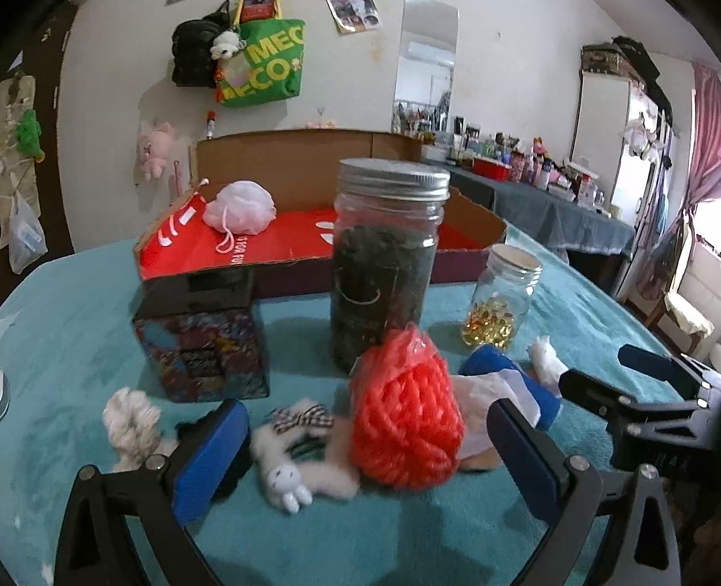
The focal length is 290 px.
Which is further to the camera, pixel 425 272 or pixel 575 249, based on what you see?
pixel 575 249

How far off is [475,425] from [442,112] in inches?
58.61

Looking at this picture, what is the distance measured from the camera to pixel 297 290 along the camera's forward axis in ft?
0.809

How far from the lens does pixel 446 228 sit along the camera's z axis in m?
0.372

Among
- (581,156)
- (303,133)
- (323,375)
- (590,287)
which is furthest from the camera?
(581,156)

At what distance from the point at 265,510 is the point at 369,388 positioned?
78mm

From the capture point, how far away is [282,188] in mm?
431

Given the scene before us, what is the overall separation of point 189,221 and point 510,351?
38.9 centimetres

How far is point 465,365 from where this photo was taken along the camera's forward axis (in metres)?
0.186

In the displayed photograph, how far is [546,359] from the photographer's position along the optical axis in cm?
16.9

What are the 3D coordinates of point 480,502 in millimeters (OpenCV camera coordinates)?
(59, 102, 107)

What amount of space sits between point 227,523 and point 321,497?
0.048 meters

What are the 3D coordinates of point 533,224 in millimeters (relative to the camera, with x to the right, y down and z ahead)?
(589, -246, 853)

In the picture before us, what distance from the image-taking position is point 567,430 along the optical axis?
0.458 ft

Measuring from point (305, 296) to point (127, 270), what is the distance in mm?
257

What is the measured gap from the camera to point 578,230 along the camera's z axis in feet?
3.022

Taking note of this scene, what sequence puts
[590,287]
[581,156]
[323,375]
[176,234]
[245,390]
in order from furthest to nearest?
[581,156]
[590,287]
[176,234]
[323,375]
[245,390]

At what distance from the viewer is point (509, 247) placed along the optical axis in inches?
7.51

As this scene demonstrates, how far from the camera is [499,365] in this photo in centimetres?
17.1

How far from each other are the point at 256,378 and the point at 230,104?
115.9 cm

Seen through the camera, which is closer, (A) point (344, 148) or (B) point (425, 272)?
(B) point (425, 272)

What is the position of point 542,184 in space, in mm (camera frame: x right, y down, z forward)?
(852, -533, 1118)
